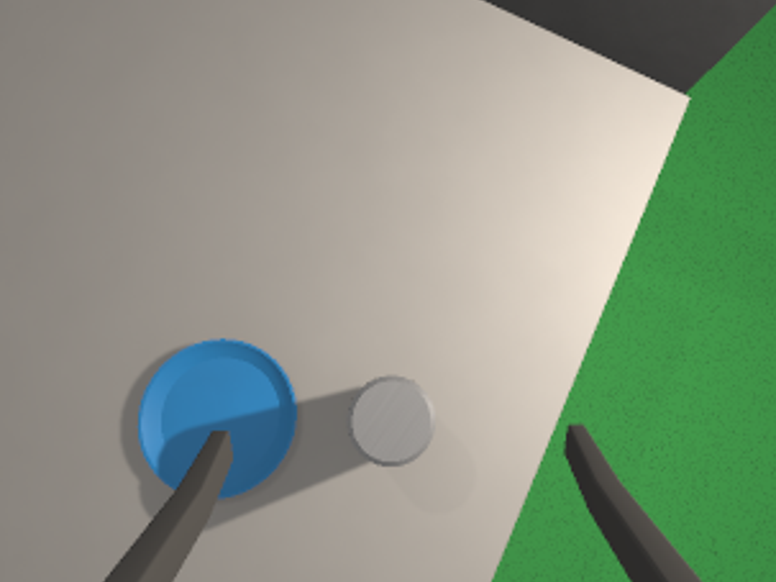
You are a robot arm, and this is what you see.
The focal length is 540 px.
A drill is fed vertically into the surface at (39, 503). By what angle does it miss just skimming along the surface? around 90 deg
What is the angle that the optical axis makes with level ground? around 79 deg
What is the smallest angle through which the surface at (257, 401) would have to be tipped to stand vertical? around 90 deg
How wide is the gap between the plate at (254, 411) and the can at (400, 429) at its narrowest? around 52 mm
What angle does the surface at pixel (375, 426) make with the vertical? around 90 deg
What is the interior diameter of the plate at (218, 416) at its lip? around 137 mm
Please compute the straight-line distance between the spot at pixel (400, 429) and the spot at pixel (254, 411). around 178 mm
